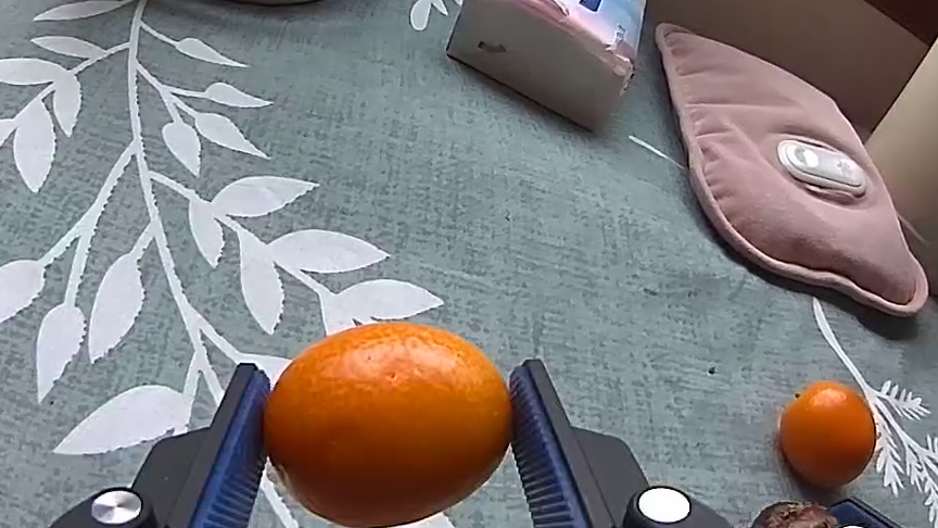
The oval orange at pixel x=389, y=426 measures 4.3cm across.
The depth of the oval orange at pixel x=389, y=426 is 10.3cm.
